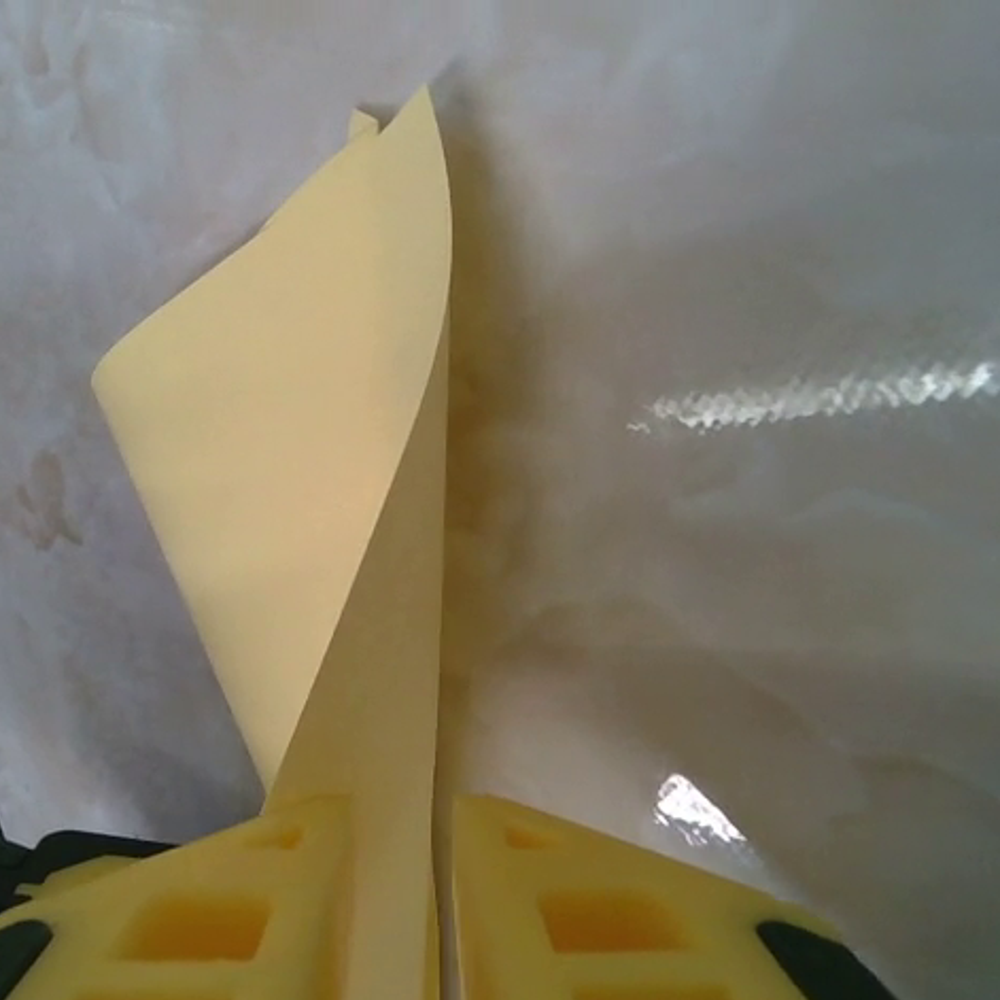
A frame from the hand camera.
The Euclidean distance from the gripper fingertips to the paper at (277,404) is 0.07 meters.
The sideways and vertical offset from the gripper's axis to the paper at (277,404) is 0.02 meters left and 0.03 meters up.
